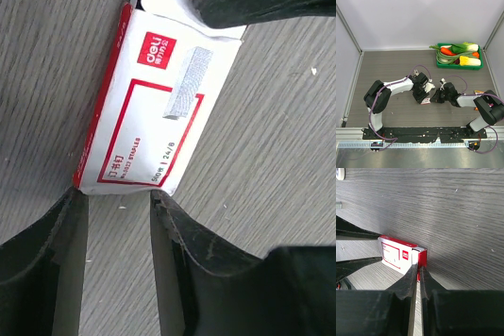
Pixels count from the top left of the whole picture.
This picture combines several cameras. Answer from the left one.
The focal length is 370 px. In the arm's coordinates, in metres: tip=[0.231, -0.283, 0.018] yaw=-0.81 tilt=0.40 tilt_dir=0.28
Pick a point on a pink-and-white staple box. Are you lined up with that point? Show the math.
Pink-and-white staple box: pixel (147, 101)
Spot straight below the gripper: (114, 187)
Error right in the picture ~ 0.010 m
Error up in the picture ~ 0.043 m
Picture right, in the arm's axes = (cos(yaw), sin(yaw)) = (cos(-0.81), sin(-0.81)) = (0.689, -0.724)
Picture up, in the arm's axes = (-sin(yaw), cos(yaw)) = (0.724, 0.689)
Move = error right * picture right + error up * picture up = 0.010 * (0.689, -0.724) + 0.043 * (0.724, 0.689) = (0.038, 0.022) m
Goal = tip + move = (0.231, -0.283) + (0.038, 0.022) = (0.269, -0.261) m
Length of the move = sqrt(0.038**2 + 0.022**2) = 0.044 m
Lined up (within 0.02 m)? 0.044 >= 0.02, so no
